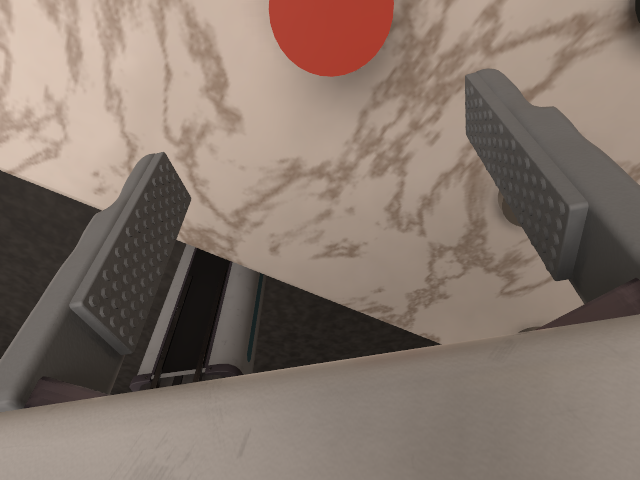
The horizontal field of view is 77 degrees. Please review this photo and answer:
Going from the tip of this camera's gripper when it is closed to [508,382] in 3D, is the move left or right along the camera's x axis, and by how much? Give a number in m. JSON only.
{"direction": "right", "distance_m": 0.022}

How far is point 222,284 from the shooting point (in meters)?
0.84

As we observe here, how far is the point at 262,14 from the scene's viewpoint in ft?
1.11

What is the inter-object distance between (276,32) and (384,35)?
72 millimetres

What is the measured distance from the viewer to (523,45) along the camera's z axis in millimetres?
352

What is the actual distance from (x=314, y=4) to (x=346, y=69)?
0.150 feet

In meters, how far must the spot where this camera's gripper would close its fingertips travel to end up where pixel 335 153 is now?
0.29

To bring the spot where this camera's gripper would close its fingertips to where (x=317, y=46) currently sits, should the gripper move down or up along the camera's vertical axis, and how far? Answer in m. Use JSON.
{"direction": "up", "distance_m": 0.096}

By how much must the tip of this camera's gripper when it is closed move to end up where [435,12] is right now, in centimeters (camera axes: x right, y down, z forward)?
(9.9, -15.6, 19.3)

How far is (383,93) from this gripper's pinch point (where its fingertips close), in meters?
0.27

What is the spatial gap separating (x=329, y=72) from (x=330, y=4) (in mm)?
42

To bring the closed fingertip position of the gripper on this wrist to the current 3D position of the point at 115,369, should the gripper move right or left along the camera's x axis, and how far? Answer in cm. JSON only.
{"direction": "left", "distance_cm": 5.0}

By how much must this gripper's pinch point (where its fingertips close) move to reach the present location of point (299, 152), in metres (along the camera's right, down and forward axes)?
(-0.020, -0.058, 0.282)

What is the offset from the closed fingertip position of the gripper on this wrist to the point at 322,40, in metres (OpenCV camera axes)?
(0.004, -0.099, 0.126)

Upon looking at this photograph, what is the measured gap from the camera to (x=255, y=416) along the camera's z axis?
0.05 metres

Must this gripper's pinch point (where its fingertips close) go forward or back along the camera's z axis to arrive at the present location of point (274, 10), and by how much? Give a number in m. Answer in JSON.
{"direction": "forward", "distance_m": 0.114}

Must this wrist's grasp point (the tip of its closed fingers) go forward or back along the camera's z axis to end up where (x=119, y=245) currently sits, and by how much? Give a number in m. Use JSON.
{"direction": "back", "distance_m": 0.033}

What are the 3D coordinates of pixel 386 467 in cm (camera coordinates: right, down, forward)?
(0.7, 2.2, 3.9)

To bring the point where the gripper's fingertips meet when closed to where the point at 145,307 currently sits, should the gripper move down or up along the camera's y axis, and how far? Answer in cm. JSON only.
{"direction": "down", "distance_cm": 5.4}

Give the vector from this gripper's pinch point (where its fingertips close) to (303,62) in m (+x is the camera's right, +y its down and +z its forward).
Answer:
(-0.009, -0.089, 0.135)
